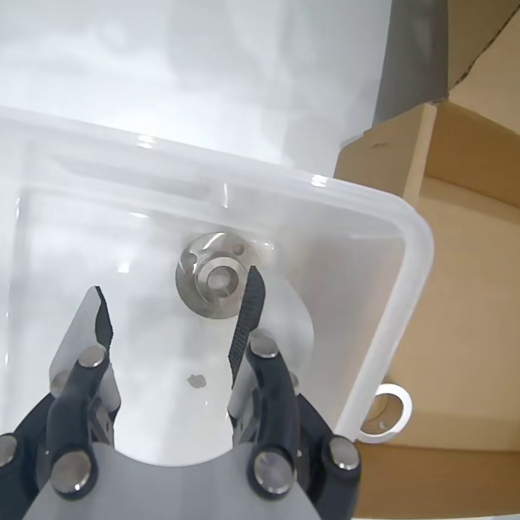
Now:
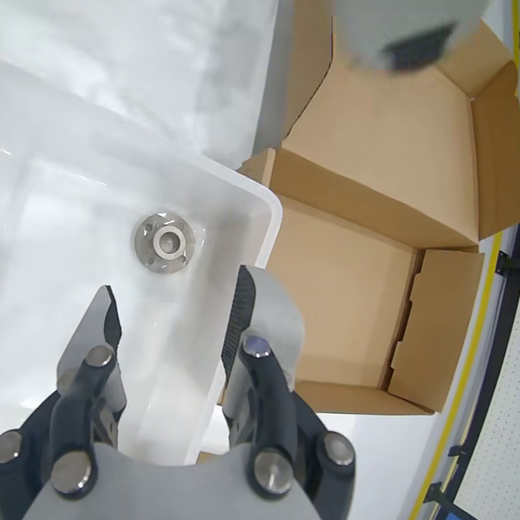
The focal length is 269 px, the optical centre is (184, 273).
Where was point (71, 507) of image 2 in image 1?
on the gripper
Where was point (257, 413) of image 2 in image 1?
on the gripper
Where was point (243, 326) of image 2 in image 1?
on the gripper
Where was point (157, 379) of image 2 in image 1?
hidden
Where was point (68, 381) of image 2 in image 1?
on the gripper
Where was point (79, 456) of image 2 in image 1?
on the gripper
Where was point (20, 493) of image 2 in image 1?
on the gripper
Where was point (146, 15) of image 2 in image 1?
out of view
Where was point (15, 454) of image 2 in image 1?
on the gripper
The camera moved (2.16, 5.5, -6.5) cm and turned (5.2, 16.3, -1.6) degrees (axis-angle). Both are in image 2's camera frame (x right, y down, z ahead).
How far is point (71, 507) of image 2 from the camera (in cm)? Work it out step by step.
Match in image 1: it moves with the camera, so can't triangulate
Estimated depth ≈ 5.0 cm
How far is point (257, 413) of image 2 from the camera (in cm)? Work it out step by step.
Match in image 1: it moves with the camera, so can't triangulate
Estimated depth ≈ 6.5 cm
